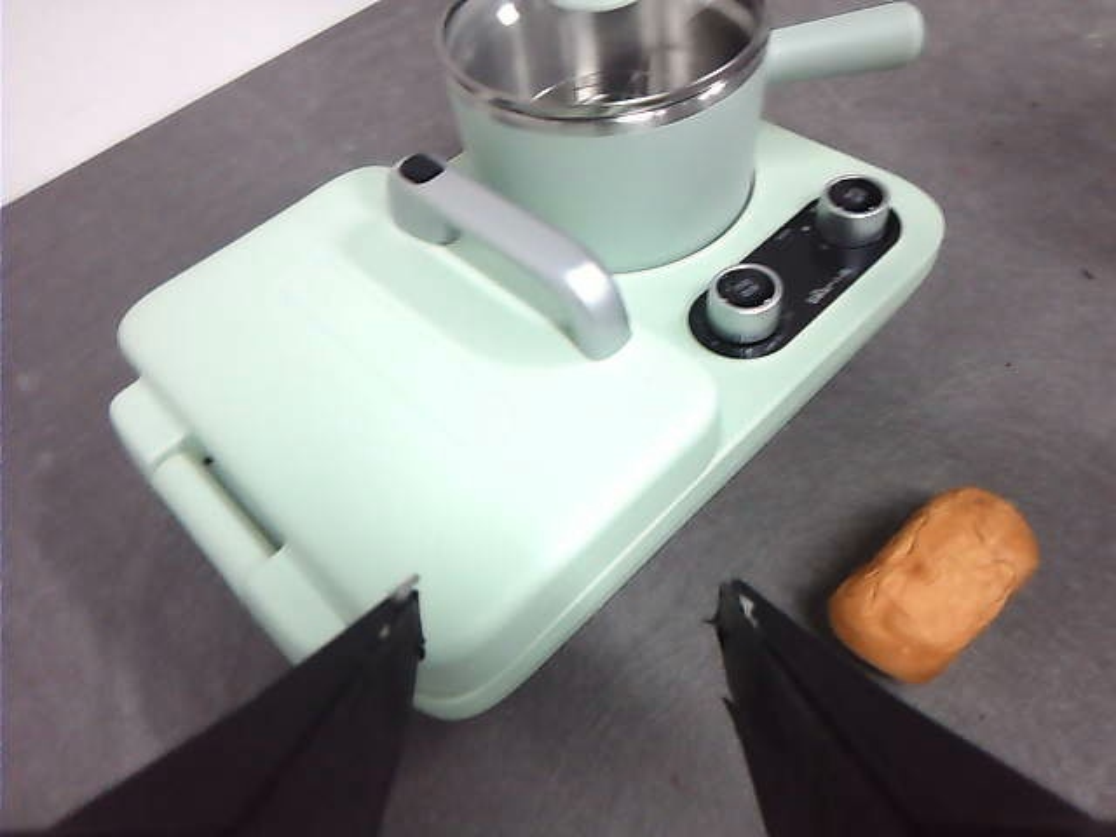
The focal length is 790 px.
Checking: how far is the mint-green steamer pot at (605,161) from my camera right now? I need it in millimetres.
353 mm
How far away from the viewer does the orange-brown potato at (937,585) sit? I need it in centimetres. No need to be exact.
31 cm
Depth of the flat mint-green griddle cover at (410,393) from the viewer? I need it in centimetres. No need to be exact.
33 cm
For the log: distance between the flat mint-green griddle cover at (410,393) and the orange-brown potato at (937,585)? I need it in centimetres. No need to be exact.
22 cm
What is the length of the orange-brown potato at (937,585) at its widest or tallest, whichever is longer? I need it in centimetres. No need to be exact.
9 cm
